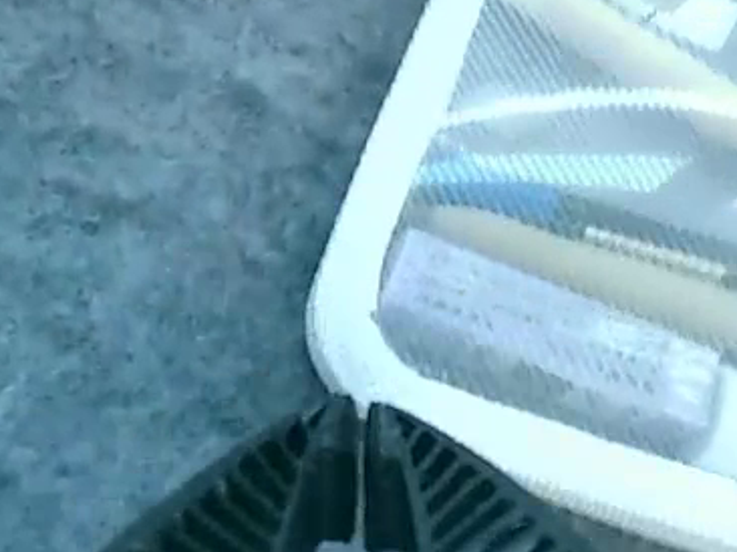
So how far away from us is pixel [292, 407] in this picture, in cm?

I'd estimate 16.2 centimeters.

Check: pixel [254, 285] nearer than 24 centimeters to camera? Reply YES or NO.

YES

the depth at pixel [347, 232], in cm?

15.9 centimeters or so.

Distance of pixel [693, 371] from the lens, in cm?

Approximately 16.8 centimeters.

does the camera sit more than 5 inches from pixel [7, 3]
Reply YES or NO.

YES

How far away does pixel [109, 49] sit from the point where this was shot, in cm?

18.6 centimeters.

